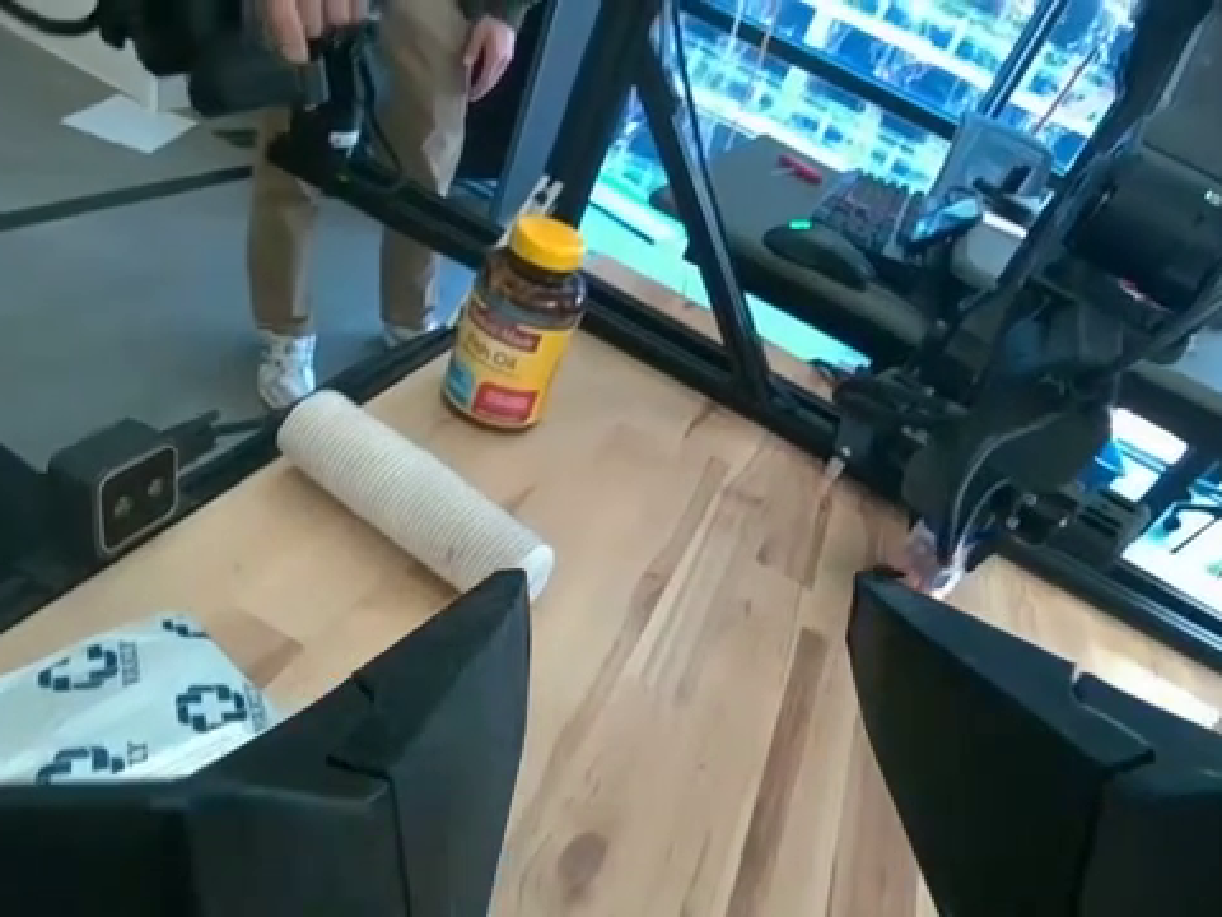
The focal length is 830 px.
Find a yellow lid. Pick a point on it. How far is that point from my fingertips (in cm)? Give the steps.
Where the fingertips would meet: pixel (703, 600), depth ≈ 10.9 cm
Yellow lid: pixel (548, 243), depth ≈ 51.2 cm
Forward = object depth - fingertip depth = 51.2 - 10.9 = 40.3 cm
Right of the fingertips ≈ -5.7 cm
Down from the fingertips ≈ -15.3 cm
Straight-line distance = √(forward² + right² + down²) = √(40.3² + (-5.7)² + (-15.3)²) = 43.5 cm
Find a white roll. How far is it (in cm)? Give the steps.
Pixel: (372, 469)
Opposite edges: (390, 537), (441, 467)
Span in the image = √((441 - 390)² + (537 - 467)²) = 87 px
Physical span ≈ 4.5 cm
Distance from the camera = focal length · physical span / span in the image = 830 · 4.5 / 87 = 42.9 cm
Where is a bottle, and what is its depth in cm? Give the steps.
Pixel: (525, 296)
Opposite edges: (478, 423), (558, 219)
Span in the image = √((558 - 478)² + (423 - 219)²) = 219 px
Physical span ≈ 14.3 cm
Distance from the camera = focal length · physical span / span in the image = 830 · 14.3 / 219 = 54.2 cm
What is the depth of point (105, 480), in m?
0.342
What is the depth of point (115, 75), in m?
2.722
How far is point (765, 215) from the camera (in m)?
0.998
